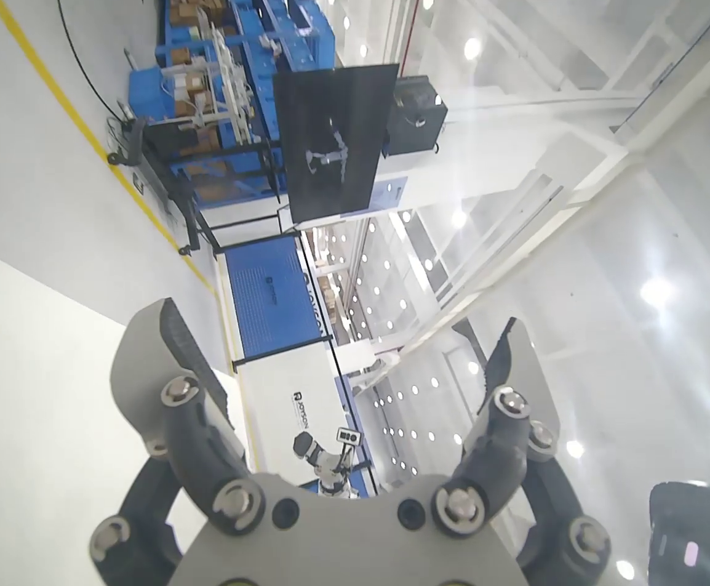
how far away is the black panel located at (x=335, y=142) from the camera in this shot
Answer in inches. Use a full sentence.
In this image, the depth of the black panel located at (x=335, y=142) is roughly 89.6 inches.
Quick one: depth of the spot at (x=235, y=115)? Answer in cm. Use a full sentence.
The spot at (x=235, y=115) lies at roughly 220.2 centimeters from the camera.
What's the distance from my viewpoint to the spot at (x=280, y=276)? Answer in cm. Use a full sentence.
The spot at (x=280, y=276) lies at roughly 365.6 centimeters from the camera.
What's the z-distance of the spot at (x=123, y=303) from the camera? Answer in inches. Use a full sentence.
The depth of the spot at (x=123, y=303) is 56.6 inches.
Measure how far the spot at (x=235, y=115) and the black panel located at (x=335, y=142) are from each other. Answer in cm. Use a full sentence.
Measured in 3D, the distance from the spot at (x=235, y=115) to the black panel located at (x=335, y=142) is 77.3 centimeters.
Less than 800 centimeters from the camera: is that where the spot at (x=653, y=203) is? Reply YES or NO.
YES.
